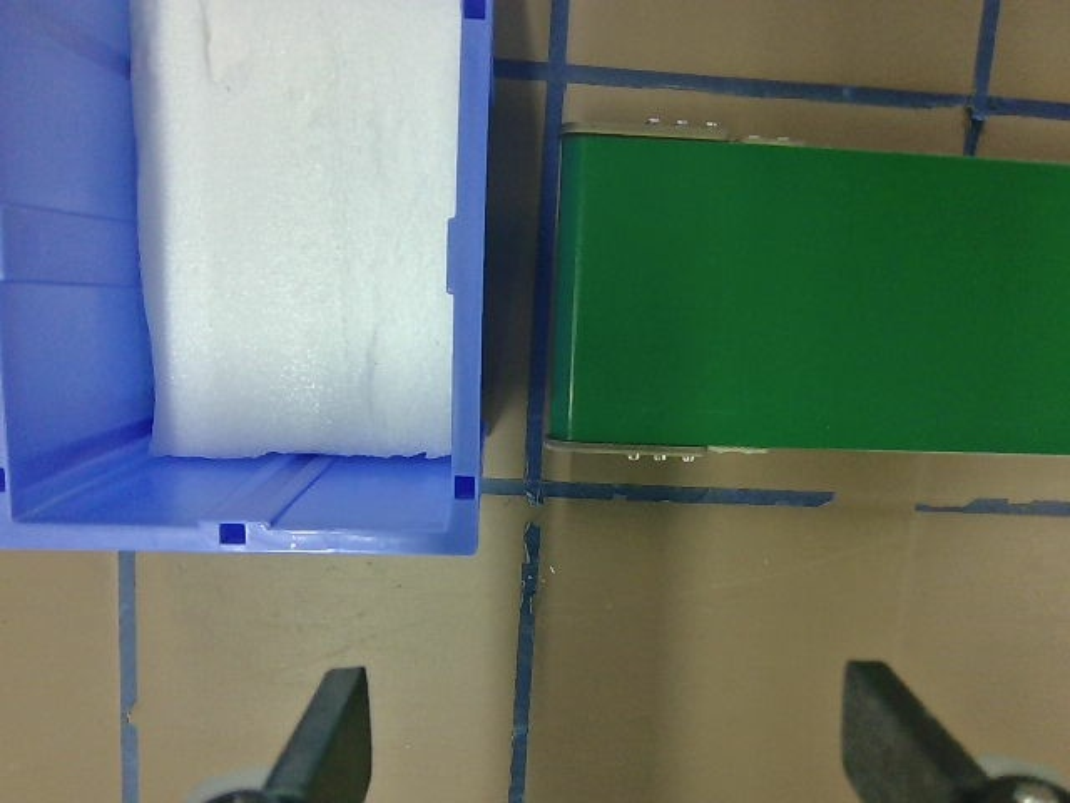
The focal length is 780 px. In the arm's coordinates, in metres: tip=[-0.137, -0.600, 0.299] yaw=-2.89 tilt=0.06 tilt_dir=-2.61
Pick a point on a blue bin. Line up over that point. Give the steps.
Blue bin: pixel (84, 485)
Going straight down, the gripper lands at: (534, 452)
Gap right in the image ≈ -0.215 m
Gap up in the image ≈ 0.005 m (measured parallel to the ground, though from here the point appears below the landing spot)
Image right, in the arm's axes = (cos(yaw), sin(yaw)) = (cos(-2.89), sin(-2.89)) = (-0.969, -0.249)
Image up, in the arm's axes = (-sin(yaw), cos(yaw)) = (0.249, -0.969)
Move = gap right × image right + gap up × image up = -0.215 × (-0.969, -0.249) + 0.005 × (0.249, -0.969) = (0.210, 0.049) m
Target = tip + move = (-0.137, -0.600) + (0.210, 0.049) = (0.073, -0.551) m
Distance to move = √(0.210² + 0.049²) = 0.216 m
Lined up before moving (within 0.02 m)? 0.216 ≥ 0.02, so no
